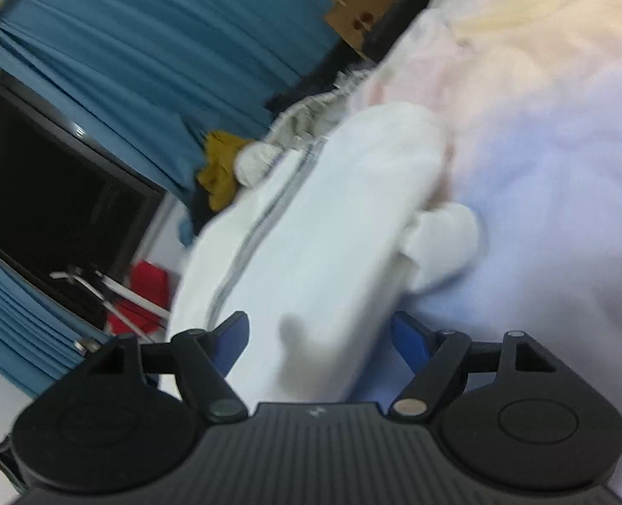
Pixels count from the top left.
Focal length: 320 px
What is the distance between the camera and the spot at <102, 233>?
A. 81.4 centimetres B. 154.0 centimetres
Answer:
B
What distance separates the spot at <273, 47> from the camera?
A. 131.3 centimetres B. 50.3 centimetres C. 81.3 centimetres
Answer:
A
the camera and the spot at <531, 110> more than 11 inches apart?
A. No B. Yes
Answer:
A
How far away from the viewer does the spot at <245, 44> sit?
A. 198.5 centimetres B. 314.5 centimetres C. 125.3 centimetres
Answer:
C
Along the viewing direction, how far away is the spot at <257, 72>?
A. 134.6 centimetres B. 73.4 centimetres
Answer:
A
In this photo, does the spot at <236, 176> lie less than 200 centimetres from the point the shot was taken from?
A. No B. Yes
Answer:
B
